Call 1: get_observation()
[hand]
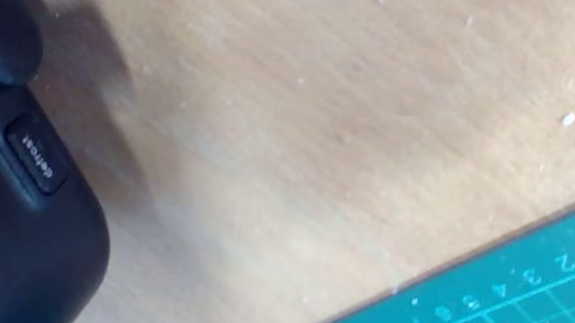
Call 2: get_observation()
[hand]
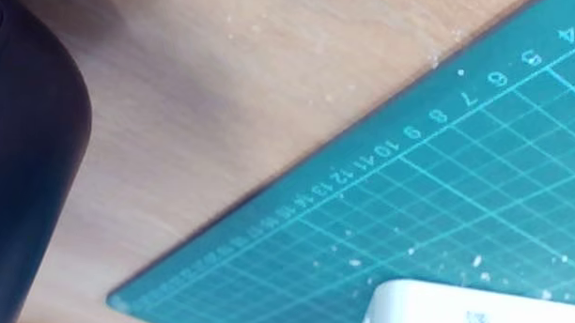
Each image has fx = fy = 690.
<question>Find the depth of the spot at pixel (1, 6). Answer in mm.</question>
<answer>~235 mm</answer>
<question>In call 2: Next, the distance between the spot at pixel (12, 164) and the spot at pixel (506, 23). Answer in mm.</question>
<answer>~177 mm</answer>
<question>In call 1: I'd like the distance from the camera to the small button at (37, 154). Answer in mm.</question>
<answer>~275 mm</answer>
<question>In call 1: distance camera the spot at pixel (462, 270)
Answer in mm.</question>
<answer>~305 mm</answer>
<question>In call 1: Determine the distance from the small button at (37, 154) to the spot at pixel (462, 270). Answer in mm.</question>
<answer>~188 mm</answer>
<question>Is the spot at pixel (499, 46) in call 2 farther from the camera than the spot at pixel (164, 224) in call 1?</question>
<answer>no</answer>
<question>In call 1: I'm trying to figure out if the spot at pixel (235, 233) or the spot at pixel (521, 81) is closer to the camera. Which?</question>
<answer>the spot at pixel (521, 81)</answer>
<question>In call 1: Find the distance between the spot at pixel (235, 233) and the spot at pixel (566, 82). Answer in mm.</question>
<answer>~162 mm</answer>
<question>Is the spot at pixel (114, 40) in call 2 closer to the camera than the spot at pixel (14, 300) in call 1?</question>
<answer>no</answer>
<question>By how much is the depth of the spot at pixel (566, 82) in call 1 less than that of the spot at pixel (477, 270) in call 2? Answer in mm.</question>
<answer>121 mm</answer>
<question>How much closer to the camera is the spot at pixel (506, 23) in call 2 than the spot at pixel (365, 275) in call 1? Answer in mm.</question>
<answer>71 mm</answer>
